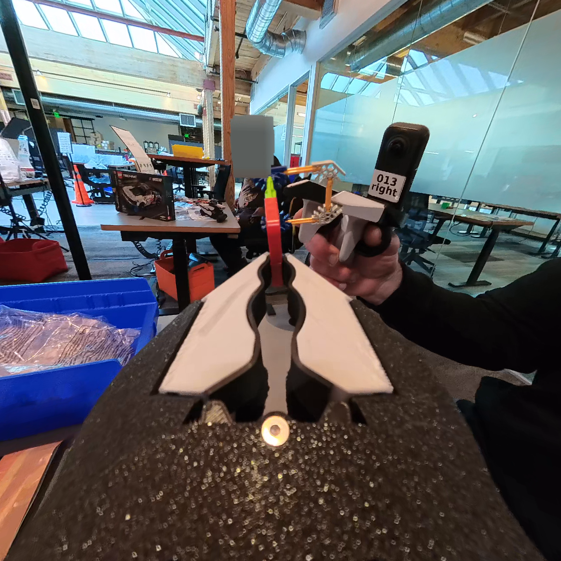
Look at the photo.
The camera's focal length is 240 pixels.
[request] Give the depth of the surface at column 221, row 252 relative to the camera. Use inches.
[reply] 75.3
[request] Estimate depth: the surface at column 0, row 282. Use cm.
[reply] 187.8
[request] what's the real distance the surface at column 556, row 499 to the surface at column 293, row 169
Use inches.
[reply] 17.7
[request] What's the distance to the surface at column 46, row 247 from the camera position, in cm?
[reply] 203.7
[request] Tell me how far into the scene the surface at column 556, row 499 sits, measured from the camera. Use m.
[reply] 0.262
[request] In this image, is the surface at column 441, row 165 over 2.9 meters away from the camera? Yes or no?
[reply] no
